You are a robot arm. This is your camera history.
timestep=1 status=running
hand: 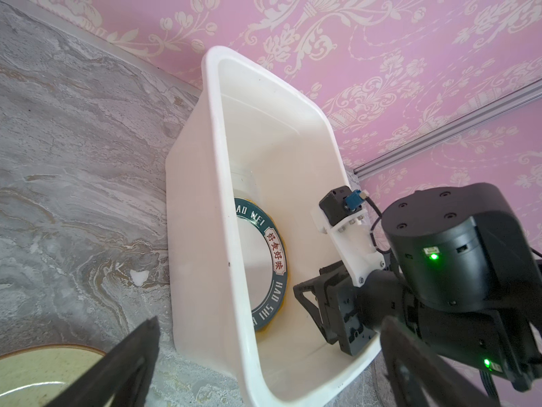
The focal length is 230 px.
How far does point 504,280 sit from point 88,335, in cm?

35.1 cm

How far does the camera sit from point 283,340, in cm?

30.6 cm

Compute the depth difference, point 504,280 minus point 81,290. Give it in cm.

-10.2 cm

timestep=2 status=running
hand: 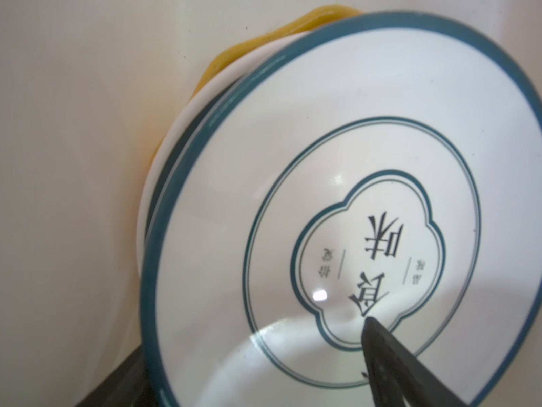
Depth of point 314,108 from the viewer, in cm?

7.4 cm

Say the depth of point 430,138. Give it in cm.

9.1 cm

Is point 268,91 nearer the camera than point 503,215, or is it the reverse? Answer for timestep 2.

point 268,91

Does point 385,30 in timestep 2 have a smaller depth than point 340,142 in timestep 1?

yep

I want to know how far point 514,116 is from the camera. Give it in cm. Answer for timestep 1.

62.6 cm

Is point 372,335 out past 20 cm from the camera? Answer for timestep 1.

yep

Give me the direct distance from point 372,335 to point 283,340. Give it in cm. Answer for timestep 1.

11.9 cm

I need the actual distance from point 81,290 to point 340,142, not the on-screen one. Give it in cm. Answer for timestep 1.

69.8 cm

